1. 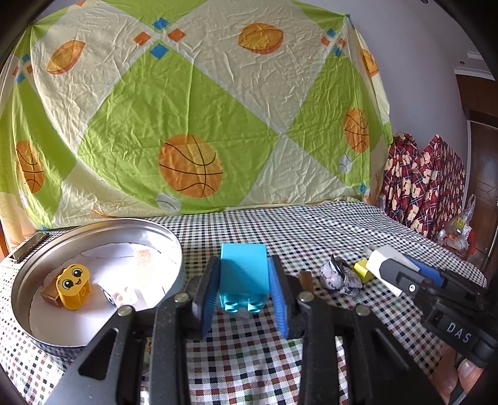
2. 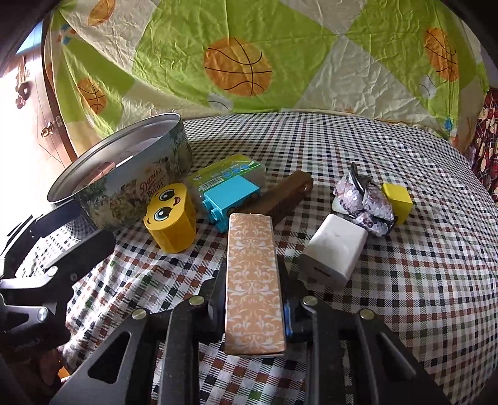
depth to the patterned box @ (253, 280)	0.085 m
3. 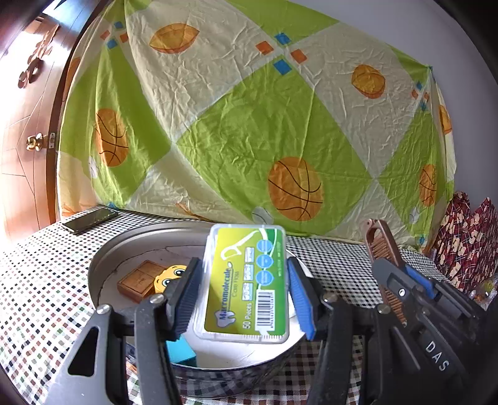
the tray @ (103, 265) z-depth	0.188 m
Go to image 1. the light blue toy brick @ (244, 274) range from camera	0.117 m
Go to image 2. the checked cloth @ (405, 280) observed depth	0.107 m
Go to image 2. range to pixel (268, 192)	0.162 m
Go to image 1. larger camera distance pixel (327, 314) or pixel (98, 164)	pixel (98, 164)
